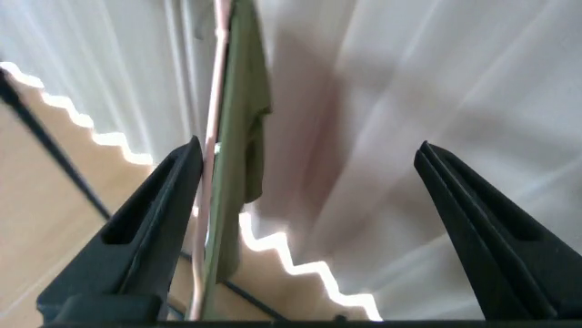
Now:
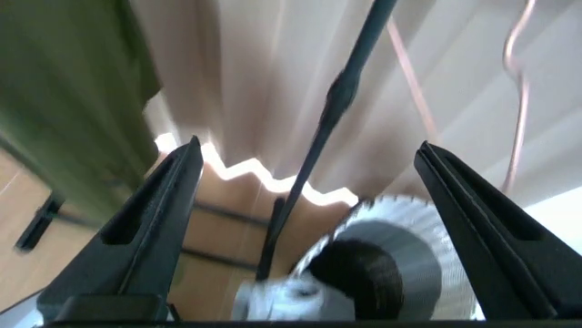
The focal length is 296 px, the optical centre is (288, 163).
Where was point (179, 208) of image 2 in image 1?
on the gripper
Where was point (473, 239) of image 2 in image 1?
on the gripper
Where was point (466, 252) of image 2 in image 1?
on the gripper
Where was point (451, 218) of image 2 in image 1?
on the gripper
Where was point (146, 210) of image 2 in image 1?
on the gripper
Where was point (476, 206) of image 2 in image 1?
on the gripper
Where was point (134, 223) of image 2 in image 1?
on the gripper
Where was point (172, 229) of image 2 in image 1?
on the gripper
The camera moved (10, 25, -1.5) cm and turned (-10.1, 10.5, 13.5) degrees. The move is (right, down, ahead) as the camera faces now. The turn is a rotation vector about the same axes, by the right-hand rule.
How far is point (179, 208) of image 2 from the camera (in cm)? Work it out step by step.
In image 1: it moves with the camera, so can't triangulate
Depth by eye ≈ 13.9 cm
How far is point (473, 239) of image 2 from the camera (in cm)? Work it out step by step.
In image 1: it moves with the camera, so can't triangulate
Depth by eye ≈ 12.0 cm
